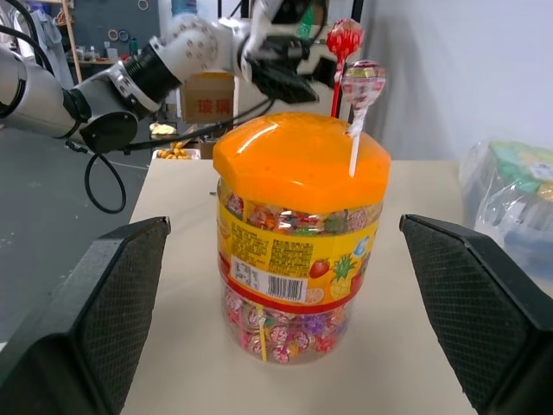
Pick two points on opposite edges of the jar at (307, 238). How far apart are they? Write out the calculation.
True size ≈ 11.7 cm
Edge pixels: (218, 238), (375, 238)
Size in the image = 375 - 218 = 157 px
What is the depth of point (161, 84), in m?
0.375
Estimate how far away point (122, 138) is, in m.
0.389
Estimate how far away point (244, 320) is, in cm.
27.5
